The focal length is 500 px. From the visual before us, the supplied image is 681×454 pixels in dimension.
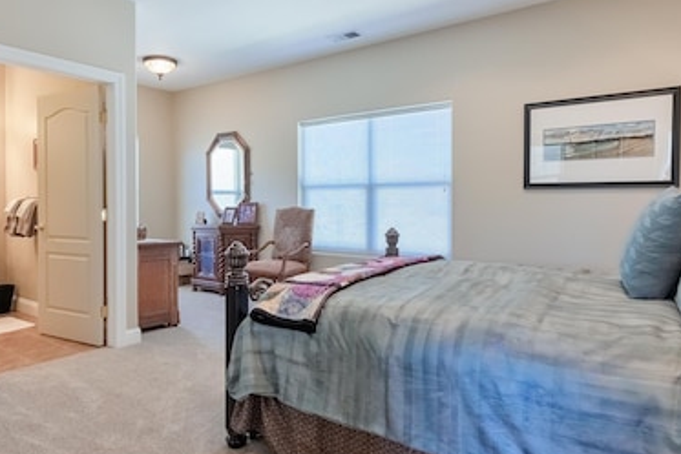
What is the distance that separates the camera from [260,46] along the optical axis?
506cm

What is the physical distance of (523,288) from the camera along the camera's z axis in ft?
7.74

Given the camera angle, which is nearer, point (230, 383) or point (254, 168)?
point (230, 383)

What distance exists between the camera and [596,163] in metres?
3.99

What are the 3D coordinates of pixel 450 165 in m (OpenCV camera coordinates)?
(0.98, -0.57, 4.73)

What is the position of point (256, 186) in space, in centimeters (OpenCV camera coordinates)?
(-105, -49, 610)

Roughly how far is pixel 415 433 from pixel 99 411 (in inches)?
71.5

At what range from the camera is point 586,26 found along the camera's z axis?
3.99 m

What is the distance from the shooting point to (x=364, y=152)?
17.5 ft

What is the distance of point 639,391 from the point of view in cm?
139

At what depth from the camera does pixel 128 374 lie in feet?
10.5

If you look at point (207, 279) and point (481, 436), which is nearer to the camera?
point (481, 436)

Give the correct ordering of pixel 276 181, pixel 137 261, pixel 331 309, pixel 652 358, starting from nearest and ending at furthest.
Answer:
1. pixel 652 358
2. pixel 331 309
3. pixel 137 261
4. pixel 276 181

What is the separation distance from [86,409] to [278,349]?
1349 millimetres

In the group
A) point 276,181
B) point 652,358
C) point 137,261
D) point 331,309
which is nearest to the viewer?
point 652,358

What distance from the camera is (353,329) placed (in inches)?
75.4

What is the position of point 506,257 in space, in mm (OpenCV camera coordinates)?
(1381, 263, 4389)

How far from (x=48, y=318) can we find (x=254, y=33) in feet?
10.3

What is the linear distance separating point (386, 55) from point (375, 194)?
138 centimetres

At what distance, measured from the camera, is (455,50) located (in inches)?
181

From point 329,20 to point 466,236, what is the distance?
7.39 feet

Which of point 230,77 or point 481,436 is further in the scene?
point 230,77

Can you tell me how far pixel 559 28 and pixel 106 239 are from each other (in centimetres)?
389
